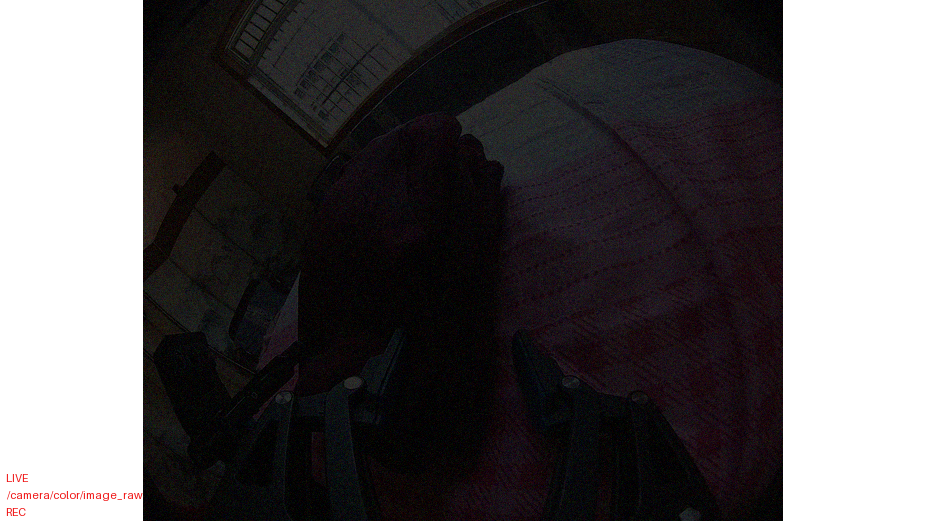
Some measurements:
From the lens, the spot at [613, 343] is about 9cm away.
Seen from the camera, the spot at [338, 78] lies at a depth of 127cm.
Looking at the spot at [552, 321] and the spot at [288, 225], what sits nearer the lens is the spot at [552, 321].
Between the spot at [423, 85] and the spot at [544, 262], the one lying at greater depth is the spot at [423, 85].
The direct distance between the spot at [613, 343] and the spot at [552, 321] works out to 3cm.
